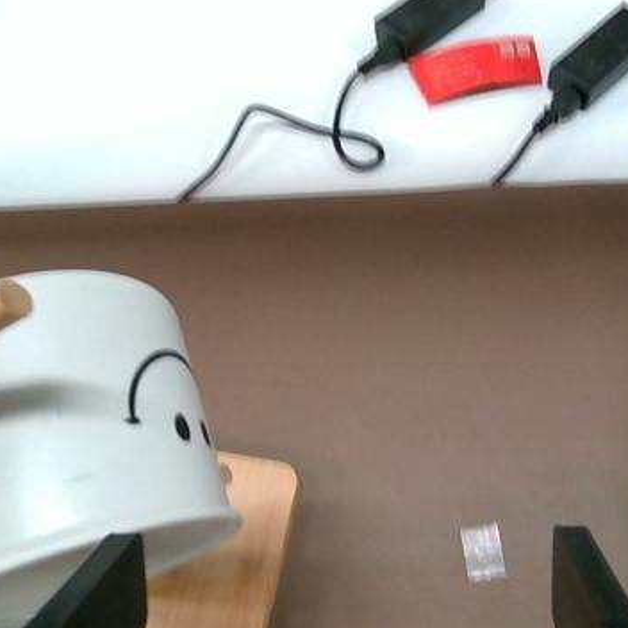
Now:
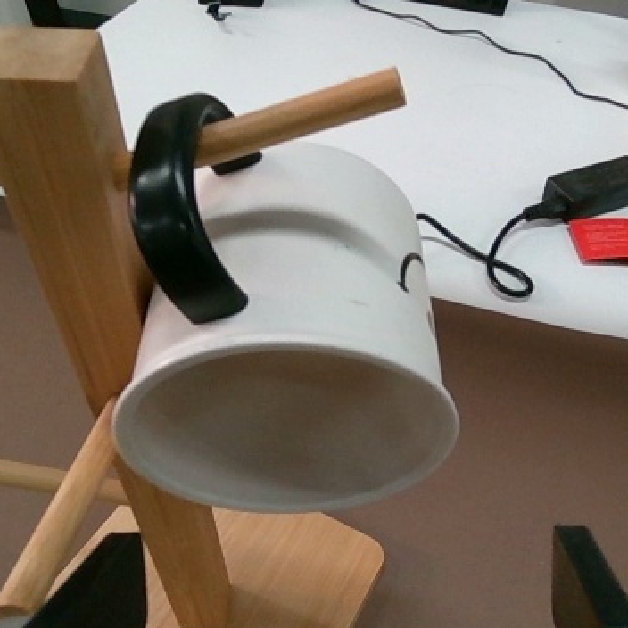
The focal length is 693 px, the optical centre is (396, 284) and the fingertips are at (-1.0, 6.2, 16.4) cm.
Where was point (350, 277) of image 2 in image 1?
[67, 450]
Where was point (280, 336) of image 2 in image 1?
[6, 560]
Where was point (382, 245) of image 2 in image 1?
[100, 384]
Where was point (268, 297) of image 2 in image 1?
out of view
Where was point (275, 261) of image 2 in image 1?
out of view
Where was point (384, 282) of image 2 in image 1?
[108, 432]
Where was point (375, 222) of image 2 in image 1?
[87, 358]
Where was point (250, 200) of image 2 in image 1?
out of view
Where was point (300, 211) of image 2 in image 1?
[2, 391]
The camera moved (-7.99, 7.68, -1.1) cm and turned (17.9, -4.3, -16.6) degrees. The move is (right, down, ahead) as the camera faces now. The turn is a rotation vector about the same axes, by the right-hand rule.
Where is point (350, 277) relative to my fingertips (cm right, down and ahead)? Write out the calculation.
Match in image 1: (67, 450)
Lens distortion: small
With the camera's turn undone = (67, 450) rotated by (-17.9, 4.3, 16.6) degrees = (29, 583)
Shift in x = 29 - 350 = -321 px
Pixels from centre = 29 - 396 = -367 px
Depth = (focal length * move right - pixels from centre * move ahead) / shift = (693 * (-7.99) - (-367) * (-1.1)) / (-321) = (-5537.07 - 403.7) / (-321) = -5940.77 / (-321) = 18.5 cm
Right of the camera = (x - centre x) * depth / focal length = (350 - 396) * 18.5 / 693 = -1.2 cm
Down from the camera = (y - centre y) * depth / focal length = (277 - 284) * 18.5 / 693 = -0.2 cm
Offset = (right, down, depth) - fingertips = (-1.2, -0.2, 18.5) - (-1.0, 6.2, 16.4) = (-0.2, -6.4, 2.1) cm
Between the fingers? no
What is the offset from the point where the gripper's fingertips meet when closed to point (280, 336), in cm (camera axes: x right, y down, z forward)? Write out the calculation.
Match in image 1: (6, 560)
Lens distortion: small
With the camera's turn undone = (6, 560) rotated by (-17.9, 4.3, 16.6) degrees = (-87, 688)
Shift in x = -87 - 280 = -367 px
Pixels from centre = -87 - 396 = -483 px
Depth = (focal length * move right - pixels from centre * move ahead) / shift = (693 * (-7.99) - (-483) * (-1.1)) / (-367) = (-5537.07 - 531.3) / (-367) = -6068.37 / (-367) = 16.5 cm
Right of the camera = (x - centre x) * depth / focal length = (280 - 396) * 16.5 / 693 = -2.8 cm
Down from the camera = (y - centre y) * depth / focal length = (336 - 284) * 16.5 / 693 = 1.2 cm
Offset = (right, down, depth) - fingertips = (-2.8, 1.2, 16.5) - (-1.0, 6.2, 16.4) = (-1.8, -5.0, 0.1) cm
Between the fingers? no
